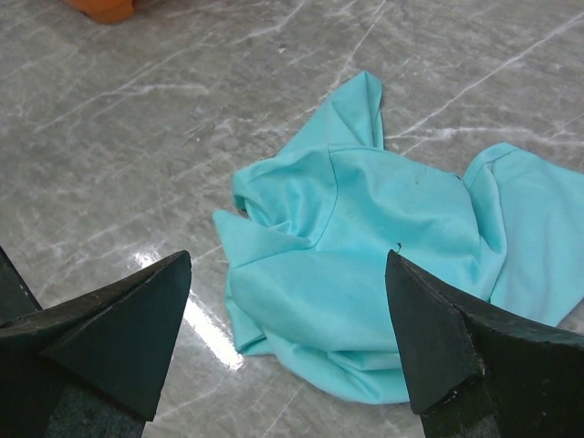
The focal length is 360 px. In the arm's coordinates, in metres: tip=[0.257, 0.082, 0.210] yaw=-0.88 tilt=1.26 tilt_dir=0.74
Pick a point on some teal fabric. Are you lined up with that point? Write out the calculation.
Teal fabric: pixel (335, 201)
Going straight down, the gripper lands at: (324, 308)
Offset right in the picture ≈ 0.009 m
Offset up in the picture ≈ 0.102 m
Picture right, in the arm's axes = (cos(yaw), sin(yaw)) = (cos(-0.88), sin(-0.88)) = (0.637, -0.771)
Picture up, in the arm's axes = (-sin(yaw), cos(yaw)) = (0.771, 0.637)
Move = offset right × picture right + offset up × picture up = 0.009 × (0.637, -0.771) + 0.102 × (0.771, 0.637) = (0.084, 0.058) m
New position = tip + move = (0.257, 0.082) + (0.084, 0.058) = (0.341, 0.140) m
Length of the move = √(0.084² + 0.058²) = 0.102 m
Lined up (within 0.02 m)? 0.102 ≥ 0.02, so no
